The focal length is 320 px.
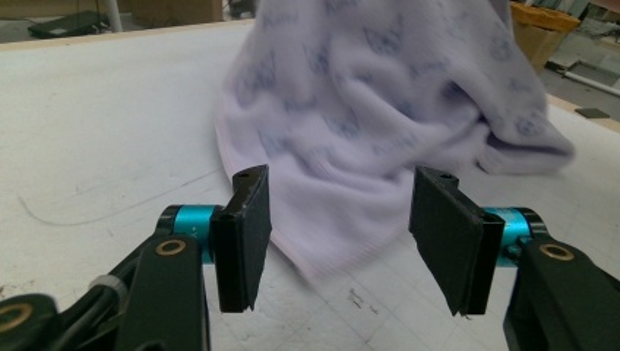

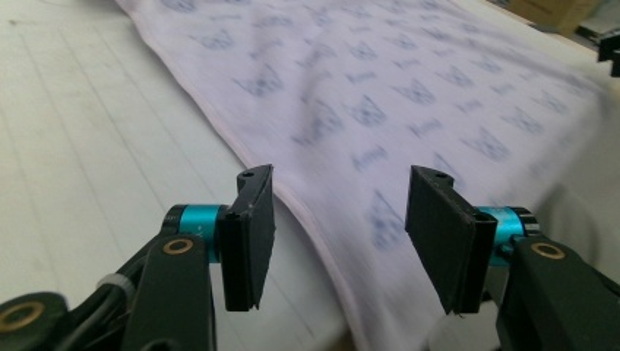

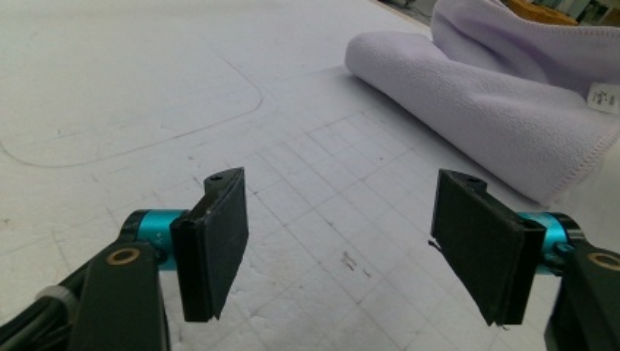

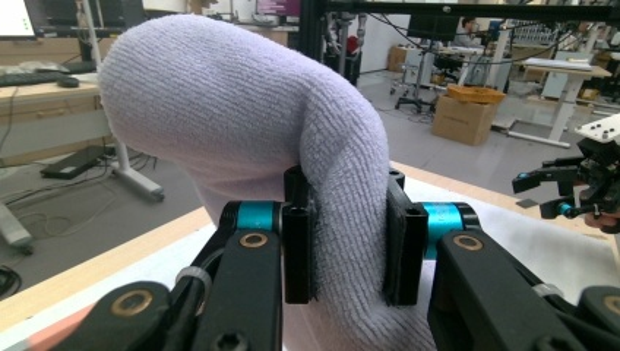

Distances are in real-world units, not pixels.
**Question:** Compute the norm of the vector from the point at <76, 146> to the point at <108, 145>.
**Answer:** 20.7 cm

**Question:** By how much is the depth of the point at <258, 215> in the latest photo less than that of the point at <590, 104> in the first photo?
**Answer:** 214.9 cm

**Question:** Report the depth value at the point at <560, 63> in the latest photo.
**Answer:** 277.9 cm

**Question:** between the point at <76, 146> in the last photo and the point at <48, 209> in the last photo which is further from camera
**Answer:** the point at <76, 146> in the last photo

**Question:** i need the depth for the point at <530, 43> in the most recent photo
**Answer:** 370.0 cm

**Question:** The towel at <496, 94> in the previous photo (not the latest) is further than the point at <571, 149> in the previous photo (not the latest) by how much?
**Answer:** 3.0 cm

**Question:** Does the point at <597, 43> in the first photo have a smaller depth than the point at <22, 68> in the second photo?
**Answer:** no

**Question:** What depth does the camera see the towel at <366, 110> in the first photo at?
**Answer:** 22.0 cm

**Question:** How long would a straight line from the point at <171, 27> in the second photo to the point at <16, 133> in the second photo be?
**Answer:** 13.0 cm

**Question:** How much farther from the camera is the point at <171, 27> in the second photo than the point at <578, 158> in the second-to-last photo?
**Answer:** 5.2 cm

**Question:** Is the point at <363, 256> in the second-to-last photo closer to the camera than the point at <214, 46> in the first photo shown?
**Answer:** yes

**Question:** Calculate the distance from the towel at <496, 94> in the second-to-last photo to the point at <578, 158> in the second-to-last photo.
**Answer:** 6.2 cm

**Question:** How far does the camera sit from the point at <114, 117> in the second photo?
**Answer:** 16.2 cm

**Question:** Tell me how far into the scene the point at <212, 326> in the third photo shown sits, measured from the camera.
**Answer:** 11.3 cm

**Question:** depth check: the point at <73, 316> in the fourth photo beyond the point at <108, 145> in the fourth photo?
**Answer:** no

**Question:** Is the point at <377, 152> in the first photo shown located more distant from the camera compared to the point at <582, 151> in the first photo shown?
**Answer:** no

